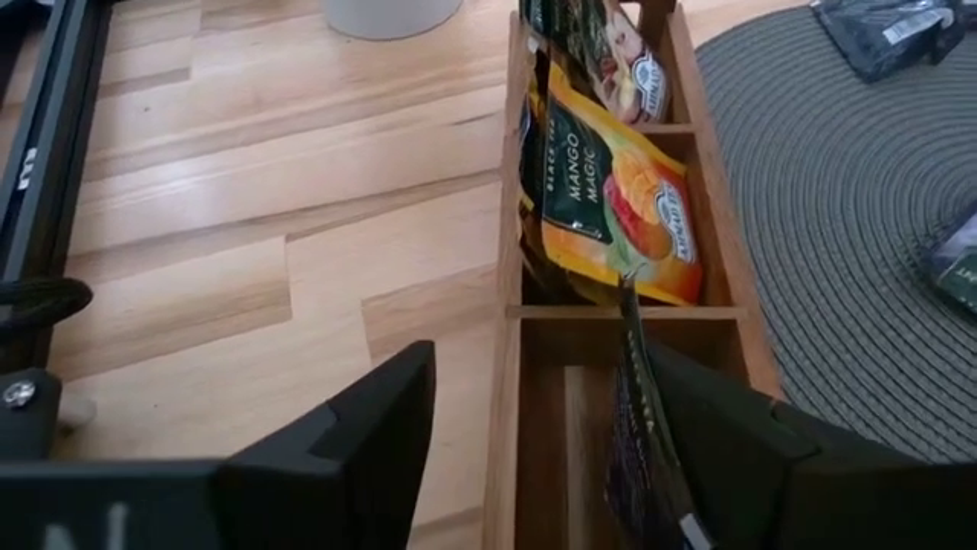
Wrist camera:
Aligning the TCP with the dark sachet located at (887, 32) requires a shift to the right.
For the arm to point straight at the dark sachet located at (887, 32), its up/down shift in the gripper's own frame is 9.0 cm up.
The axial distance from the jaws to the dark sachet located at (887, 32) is 19.3 cm.
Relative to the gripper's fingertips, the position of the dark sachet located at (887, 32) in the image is higher.
